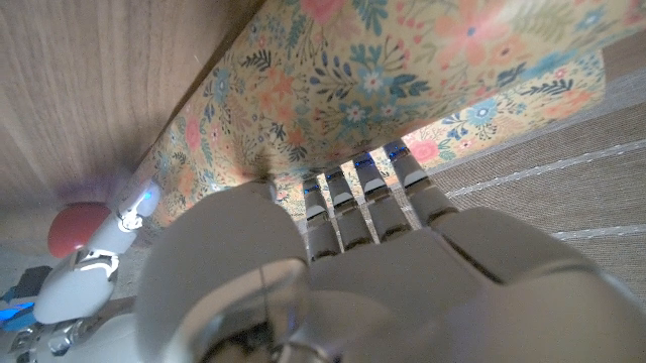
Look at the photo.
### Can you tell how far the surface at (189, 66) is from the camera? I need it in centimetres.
13.3 cm

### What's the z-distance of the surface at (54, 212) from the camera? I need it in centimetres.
27.3 cm

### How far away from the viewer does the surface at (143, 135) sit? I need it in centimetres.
18.1 cm

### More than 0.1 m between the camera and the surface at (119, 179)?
yes

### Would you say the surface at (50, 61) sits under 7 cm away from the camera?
no

